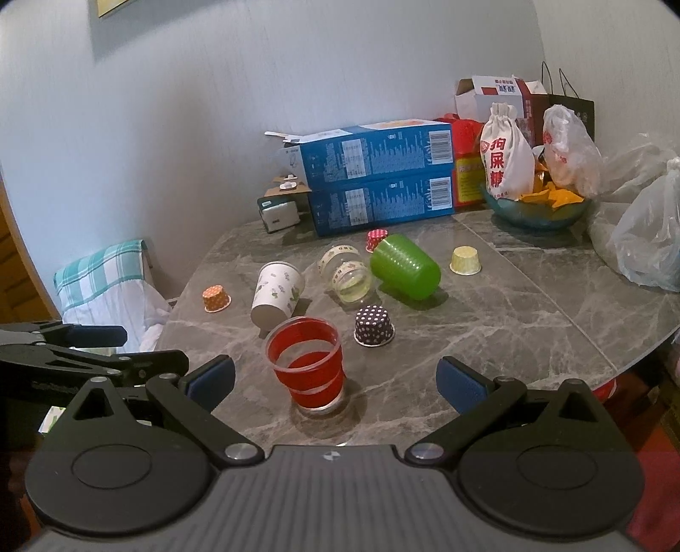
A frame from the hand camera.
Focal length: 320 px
How far should the jaws open to grab the green cup near (400,263)? Give it in centimetres.
Answer: Approx. 6.3 centimetres
From where this photo was taken, how far away is the red cup near (305,345)? Give it in centimetres.
Answer: Approx. 31.4 centimetres
how far away is the green cup near (400,263) from the red cup near (305,345)
Give it in centimetres.
Answer: Approx. 17.2 centimetres
The green cup near (400,263): how long? Give it in centimetres.
Answer: Approx. 10.0 centimetres
Of the bowl and the green cup near (400,263), which lies nearer to the camera?
Answer: The green cup
